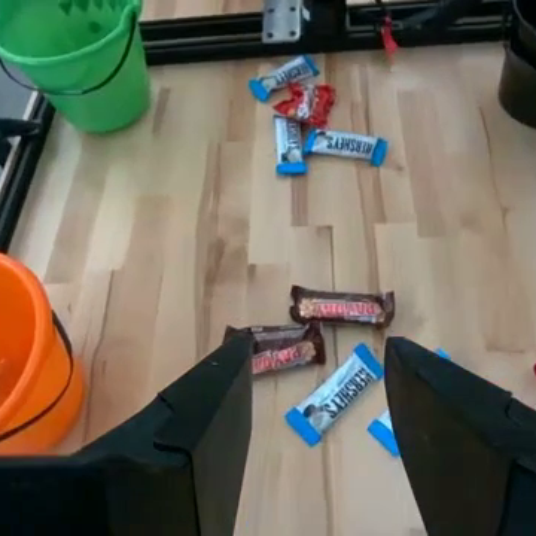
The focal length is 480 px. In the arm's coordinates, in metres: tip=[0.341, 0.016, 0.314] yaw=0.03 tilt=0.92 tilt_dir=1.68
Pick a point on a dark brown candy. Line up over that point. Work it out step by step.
Dark brown candy: at (347, 307)
Where the gripper would land: (331, 512)
Error right in the picture: about 0.025 m
Error up in the picture: about 0.165 m
Picture right, in the arm's axes = (cos(yaw), sin(yaw)) = (cos(0.03), sin(0.03)) = (1.000, 0.030)
Picture up, in the arm's axes = (-sin(yaw), cos(yaw)) = (-0.030, 1.000)
Move = error right * picture right + error up * picture up = 0.025 * (1.000, 0.030) + 0.165 * (-0.030, 1.000) = (0.020, 0.166) m
Target = tip + move = (0.341, 0.016) + (0.020, 0.166) = (0.361, 0.182) m
Length of the move = sqrt(0.020^2 + 0.166^2) = 0.167 m
Lined up to begin with (within 0.02 m)? 0.167 >= 0.02, so no
